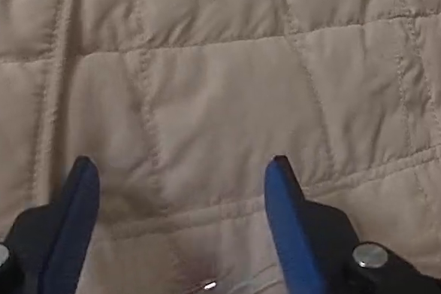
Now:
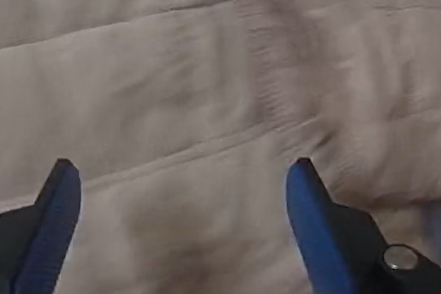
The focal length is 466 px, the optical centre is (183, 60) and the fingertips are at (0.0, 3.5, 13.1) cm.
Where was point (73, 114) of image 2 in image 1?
[334, 110]
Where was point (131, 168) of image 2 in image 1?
[378, 166]
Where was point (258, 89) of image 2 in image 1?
out of view
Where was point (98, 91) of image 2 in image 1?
[354, 89]
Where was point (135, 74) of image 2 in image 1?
[382, 75]
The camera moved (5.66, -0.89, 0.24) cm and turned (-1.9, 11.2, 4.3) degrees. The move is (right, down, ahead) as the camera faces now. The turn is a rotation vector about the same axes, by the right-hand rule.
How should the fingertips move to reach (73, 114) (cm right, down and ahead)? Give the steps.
Same point in image 1: (334, 110)
Lens distortion: small
With the camera's turn undone = (334, 110) rotated by (1.9, -11.2, -4.3) degrees = (241, 85)
Shift in x = 241 − 73 = 168 px
Pixels from centre = 241 − 183 = 58 px
Depth = (focal length × move right − pixels from centre × move ahead) / shift = (466 × 5.66 − 58 × 0.24) / 168 = (2637.56 − 13.92) / 168 = 2623.64 / 168 = 15.6 cm
Right of the camera = (x − centre x) × depth / focal length = (73 − 183) × 15.6 / 466 = -3.7 cm
Down from the camera = (y − centre y) × depth / focal length = (114 − 60) × 15.6 / 466 = 1.8 cm
Offset = (right, down, depth) − fingertips = (-3.7, 1.8, 15.6) − (0.0, 3.5, 13.1) = (-3.7, -1.7, 2.5) cm
Between the fingers? no
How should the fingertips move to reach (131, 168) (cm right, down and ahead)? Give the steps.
Same point in image 1: (378, 166)
Lens distortion: too large to triangulate
Depth ≈ 15.1 cm
Right of the camera = (x − centre x) × depth / focal length = (131 − 183) × 15.1 / 466 = -1.7 cm
Down from the camera = (y − centre y) × depth / focal length = (168 − 60) × 15.1 / 466 = 3.5 cm
Offset = (right, down, depth) − fingertips = (-1.7, 3.5, 15.1) − (0.0, 3.5, 13.1) = (-1.7, 0.0, 2.0) cm
Between the fingers? no
